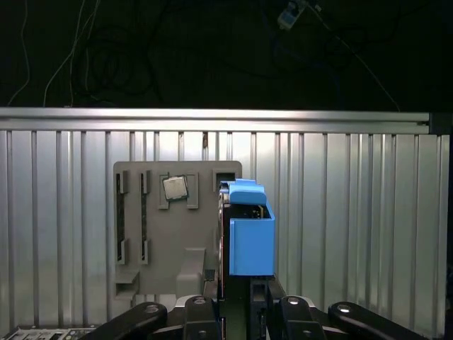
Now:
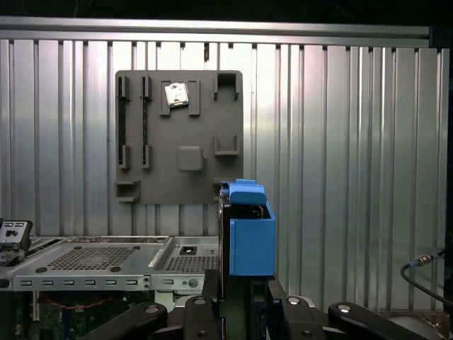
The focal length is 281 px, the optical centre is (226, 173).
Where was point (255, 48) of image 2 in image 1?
[254, 136]
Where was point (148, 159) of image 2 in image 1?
[147, 254]
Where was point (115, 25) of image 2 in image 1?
[113, 115]
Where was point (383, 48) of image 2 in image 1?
[383, 135]
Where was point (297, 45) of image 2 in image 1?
[297, 133]
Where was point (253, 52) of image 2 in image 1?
[253, 141]
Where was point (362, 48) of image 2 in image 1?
[361, 135]
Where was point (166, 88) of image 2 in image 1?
[165, 181]
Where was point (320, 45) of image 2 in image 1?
[320, 133]
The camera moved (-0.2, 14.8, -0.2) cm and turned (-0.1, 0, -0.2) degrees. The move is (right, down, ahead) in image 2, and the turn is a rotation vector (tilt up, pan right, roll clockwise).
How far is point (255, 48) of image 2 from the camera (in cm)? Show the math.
In image 1: (254, 136)
Lens distortion: small
With the camera's turn undone = (254, 136) rotated by (0.1, 0, 0.2) degrees = (254, 136)
Disparity in y = 136 - 48 = 88 px
Pixels from centre = 136 - 173 = -37 px
Depth = (focal length · move down - pixels from centre · move ahead) / disparity = (281 · 14.8 - (-37) · (-0.2)) / 88 = (4158.8 - 7.4) / 88 = 4151.4 / 88 = 47.2 cm
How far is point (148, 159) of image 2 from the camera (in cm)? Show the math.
In image 1: (147, 254)
Lens distortion: small
With the camera's turn undone = (147, 254) rotated by (0.1, 0, 0.2) degrees = (147, 253)
Disparity in y = 253 - 159 = 94 px
Pixels from centre = 253 - 173 = 80 px
Depth = (focal length · move down - pixels from centre · move ahead) / disparity = (281 · 14.8 - 80 · (-0.2)) / 94 = (4158.8 - (-16)) / 94 = 4174.8 / 94 = 44.4 cm
